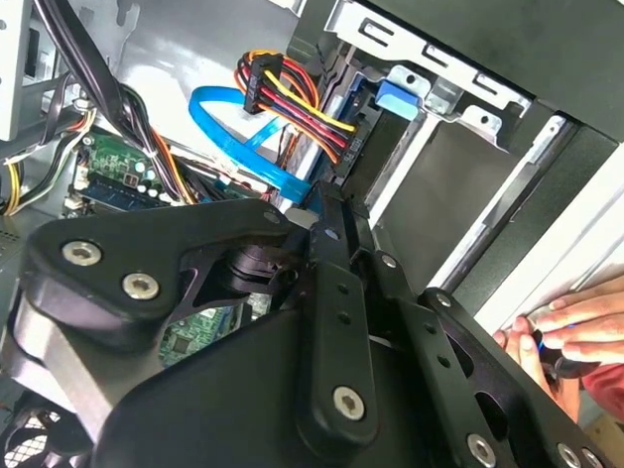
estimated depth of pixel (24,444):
312 mm.
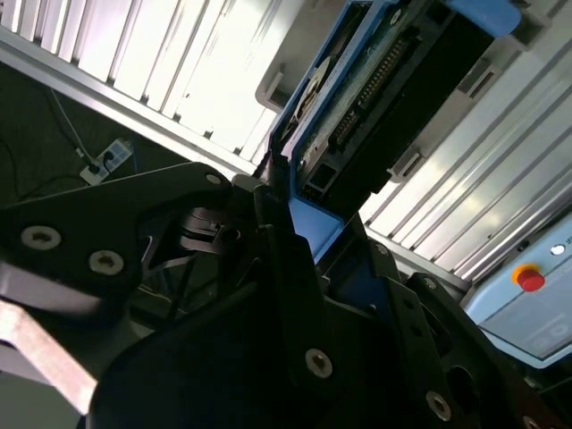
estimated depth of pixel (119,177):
1346 mm.
